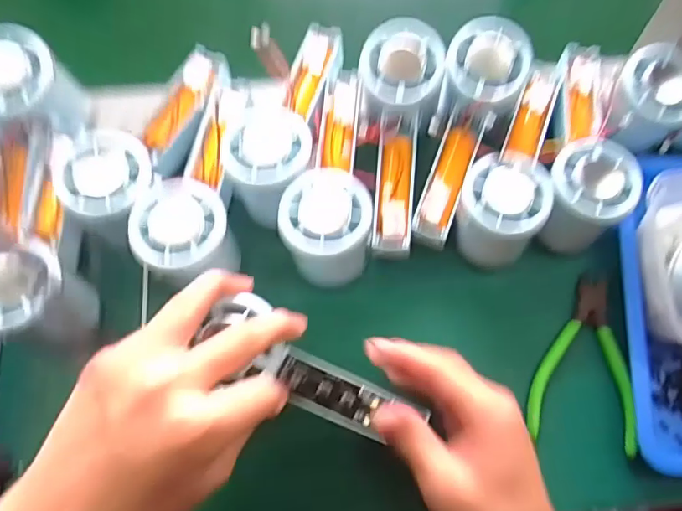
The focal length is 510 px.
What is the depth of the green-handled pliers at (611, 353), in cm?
35.1
